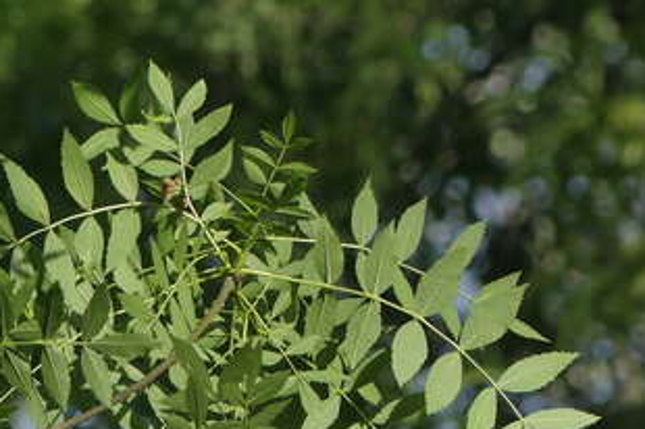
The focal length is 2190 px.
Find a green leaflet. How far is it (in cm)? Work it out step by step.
Location: (448, 273)
Edge pixels: (423, 313), (479, 223)
Apparent span = √((479 − 423)² + (313 − 223)²) = 106 px
True span ≈ 6.2 cm
Depth = focal length × true span ÷ apparent span = 2190 × 6.2 ÷ 106 = 128.1 cm
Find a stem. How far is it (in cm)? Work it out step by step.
Location: (400, 309)
Edge pixels: (242, 269), (523, 417)
Apparent span = √((523 − 242)² + (417 − 269)²) = 318 px
True span ≈ 18.6 cm
Depth = focal length × true span ÷ apparent span = 2190 × 18.6 ÷ 318 = 128.1 cm
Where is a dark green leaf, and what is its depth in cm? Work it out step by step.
Location: (75, 171)
Edge pixels: (65, 132), (88, 209)
Apparent span = √((88 − 65)² + (209 − 132)²) = 80 px
True span ≈ 4.9 cm
Depth = focal length × true span ÷ apparent span = 2190 × 4.9 ÷ 80 = 134.1 cm
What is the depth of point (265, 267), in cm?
133.7
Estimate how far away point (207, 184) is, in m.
1.35
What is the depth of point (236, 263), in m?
1.31
